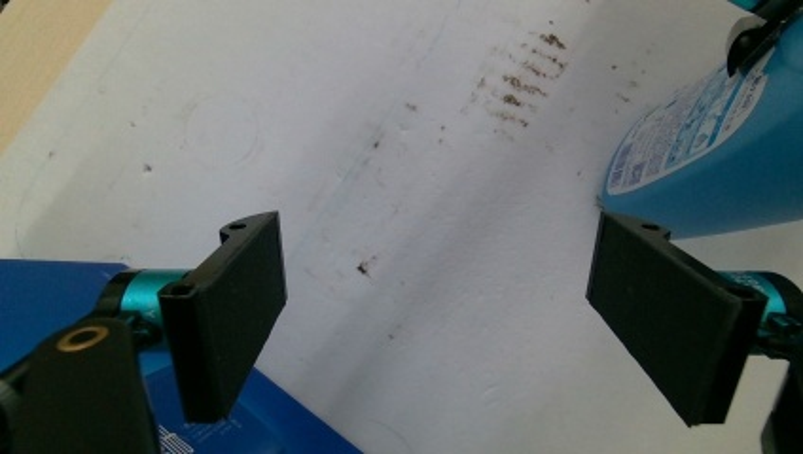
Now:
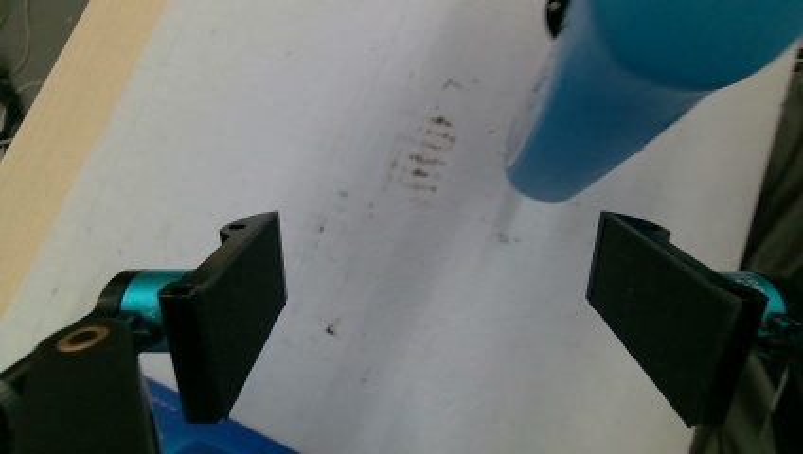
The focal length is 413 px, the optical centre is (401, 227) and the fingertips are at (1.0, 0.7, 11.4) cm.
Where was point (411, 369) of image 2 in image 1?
[451, 336]
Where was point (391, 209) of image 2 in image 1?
[466, 137]
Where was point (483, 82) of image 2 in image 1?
[618, 1]
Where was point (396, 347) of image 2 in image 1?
[438, 305]
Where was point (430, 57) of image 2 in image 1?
out of view
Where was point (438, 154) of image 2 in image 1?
[540, 81]
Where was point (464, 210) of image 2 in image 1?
[558, 158]
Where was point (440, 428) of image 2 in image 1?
[470, 412]
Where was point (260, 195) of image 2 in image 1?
[306, 90]
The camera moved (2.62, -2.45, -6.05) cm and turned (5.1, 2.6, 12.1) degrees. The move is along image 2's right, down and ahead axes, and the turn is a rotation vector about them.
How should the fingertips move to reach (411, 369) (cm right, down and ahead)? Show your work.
Match in image 1: (451, 336)
Lens distortion: small
With the camera's turn undone = (451, 336) rotated by (-5.1, -2.6, -12.1) degrees = (459, 364)
Parallax in x = 459 − 411 = 48 px
Pixels from centre = 459 − 401 = 58 px
Depth = (focal length × move right − pixels from centre × move ahead) / parallax = (413 × 2.62 − 58 × (-6.05)) / 48 = (1082.06 − (-350.9)) / 48 = 1432.96 / 48 = 29.9 cm
Right of the camera ≈ 0.7 cm
Down from the camera ≈ 10.4 cm
From the fingertips = (right, down, depth) − fingertips = (0.7, 10.4, 29.9) − (1.0, 0.7, 11.4) = (-0.3, 9.7, 18.5) cm
If I closed now, would that point be between the fingertips? no
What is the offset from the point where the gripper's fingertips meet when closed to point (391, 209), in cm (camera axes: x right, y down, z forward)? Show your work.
Match in image 1: (466, 137)
Lens distortion: small
With the camera's turn undone = (466, 137) rotated by (-5.1, -2.6, -12.1) degrees = (430, 166)
Parallax in y = 166 − 209 = -43 px
Pixels from centre = 166 − 227 = -61 px
Depth = (focal length × move down − pixels from centre × move ahead) / parallax = (413 × (-2.45) − (-61) × (-6.05)) / (-43) = (-1011.85 − 369.05) / (-43) = -1380.9 / (-43) = 32.1 cm
Right of the camera = (x − centre x) × depth / focal length = (391 − 401) × 32.1 / 413 = -0.8 cm
Down from the camera = (y − centre y) × depth / focal length = (209 − 227) × 32.1 / 413 = -1.4 cm
From the fingertips = (right, down, depth) − fingertips = (-0.8, -1.4, 32.1) − (1.0, 0.7, 11.4) = (-1.8, -2.1, 20.7) cm
If I closed now, would that point be between the fingertips? no
